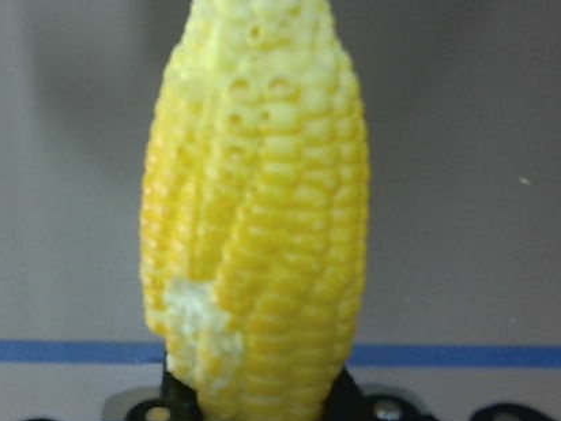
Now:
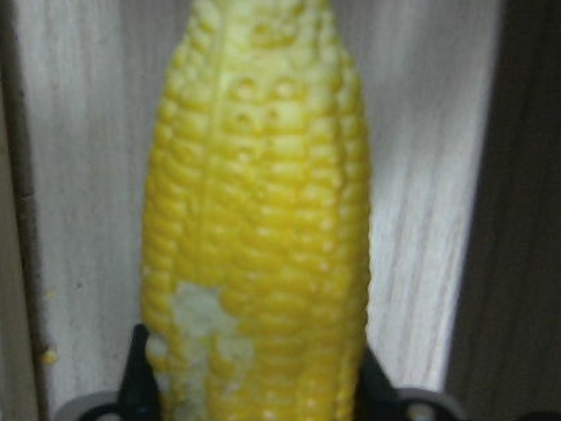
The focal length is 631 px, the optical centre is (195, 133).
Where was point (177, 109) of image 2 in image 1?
moved
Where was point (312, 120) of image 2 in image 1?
moved
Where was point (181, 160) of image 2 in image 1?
moved
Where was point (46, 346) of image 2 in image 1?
out of view
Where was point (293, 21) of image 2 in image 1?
moved
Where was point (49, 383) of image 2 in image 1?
out of view
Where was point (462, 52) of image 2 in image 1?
out of view
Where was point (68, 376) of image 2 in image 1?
out of view
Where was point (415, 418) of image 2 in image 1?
on the gripper
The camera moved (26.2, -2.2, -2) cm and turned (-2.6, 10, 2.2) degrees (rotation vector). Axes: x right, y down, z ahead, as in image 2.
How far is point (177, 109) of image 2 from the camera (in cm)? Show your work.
Match in image 1: it moved, so can't triangulate
Estimated depth ≈ 10.7 cm
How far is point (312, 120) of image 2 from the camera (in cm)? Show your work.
Match in image 1: it moved, so can't triangulate
Estimated depth ≈ 10.1 cm
